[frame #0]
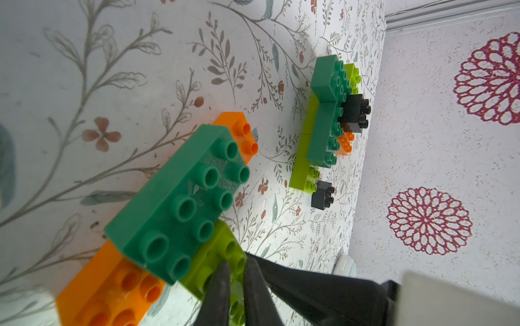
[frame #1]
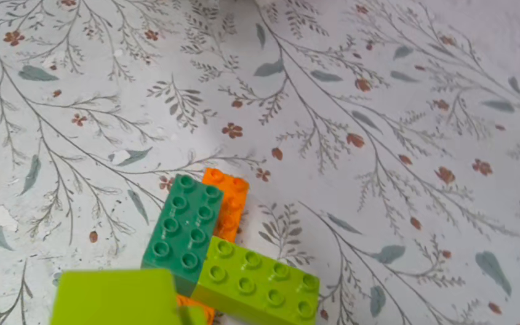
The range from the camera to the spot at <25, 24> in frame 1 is 358 millimetres.
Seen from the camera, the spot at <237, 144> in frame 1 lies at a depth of 348 millimetres.
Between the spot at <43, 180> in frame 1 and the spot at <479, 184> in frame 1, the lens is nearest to the spot at <43, 180> in frame 1.
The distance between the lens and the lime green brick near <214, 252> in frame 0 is 91 millimetres.
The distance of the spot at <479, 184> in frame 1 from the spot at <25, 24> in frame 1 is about 411 millimetres.
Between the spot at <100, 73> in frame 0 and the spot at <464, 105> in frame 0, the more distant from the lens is the spot at <464, 105> in frame 0.
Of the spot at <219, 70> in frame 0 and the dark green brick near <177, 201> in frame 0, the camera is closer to the dark green brick near <177, 201> in frame 0.
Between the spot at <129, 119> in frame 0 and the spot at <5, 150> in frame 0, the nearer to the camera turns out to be the spot at <5, 150> in frame 0.
